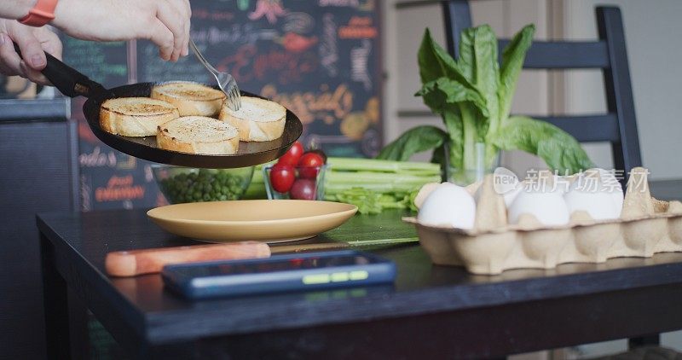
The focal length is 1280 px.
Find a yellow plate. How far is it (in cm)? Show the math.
Pixel: (252, 218)
Edges: (153, 220), (356, 210)
Size in the image = √((356 - 153)² + (220 - 210)²) = 203 px
Physical size ≈ 18.1 cm
Distance = focal length × physical size / size in the image = 1280 × 18.1 / 203 = 114.1 cm
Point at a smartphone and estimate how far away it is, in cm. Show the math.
Pixel: (279, 274)
Edges: (164, 281), (395, 267)
Size in the image = √((395 - 164)² + (281 - 267)²) = 231 px
Physical size ≈ 16.3 cm
Distance = focal length × physical size / size in the image = 1280 × 16.3 / 231 = 90.3 cm
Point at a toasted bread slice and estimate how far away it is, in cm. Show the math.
Pixel: (198, 136)
Edges: (157, 133), (239, 139)
Size in the image = √((239 - 157)² + (139 - 133)²) = 82 px
Physical size ≈ 7.6 cm
Distance = focal length × physical size / size in the image = 1280 × 7.6 / 82 = 118.6 cm
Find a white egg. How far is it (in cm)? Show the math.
Pixel: (540, 207)
Edges: (511, 204), (568, 211)
Size in the image = √((568 - 511)² + (211 - 204)²) = 57 px
Physical size ≈ 4.3 cm
Distance = focal length × physical size / size in the image = 1280 × 4.3 / 57 = 96.6 cm
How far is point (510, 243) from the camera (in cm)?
94.3
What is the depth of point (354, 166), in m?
1.515
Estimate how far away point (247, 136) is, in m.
1.251
